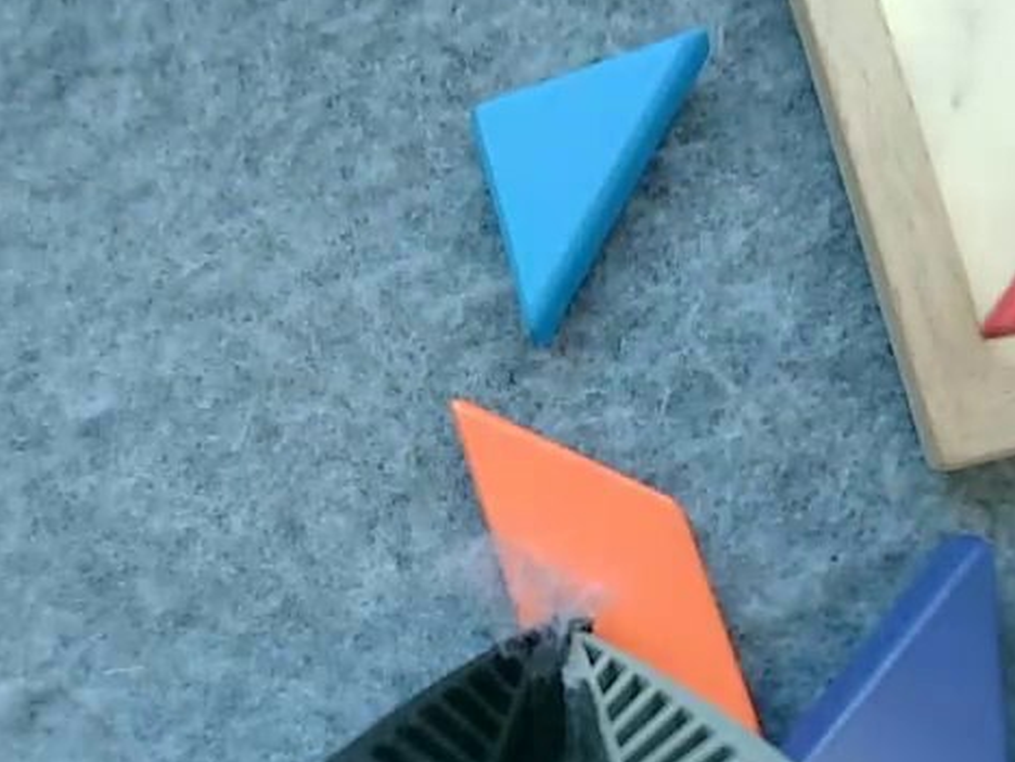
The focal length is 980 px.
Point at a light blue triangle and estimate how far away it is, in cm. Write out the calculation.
Position in the image: (567, 142)
Edges: (477, 107), (630, 192)
Size in the image = √((630 − 477)² + (192 − 107)²) = 175 px
Real size ≈ 2.5 cm
Depth = focal length × real size / size in the image = 980 × 2.5 / 175 = 14.0 cm
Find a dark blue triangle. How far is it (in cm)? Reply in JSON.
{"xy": [903, 739], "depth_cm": 11.6}
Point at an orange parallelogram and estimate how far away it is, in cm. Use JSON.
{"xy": [590, 539], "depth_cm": 12.8}
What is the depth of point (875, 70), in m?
0.128
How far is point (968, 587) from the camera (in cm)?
12.1
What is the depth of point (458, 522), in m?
0.141
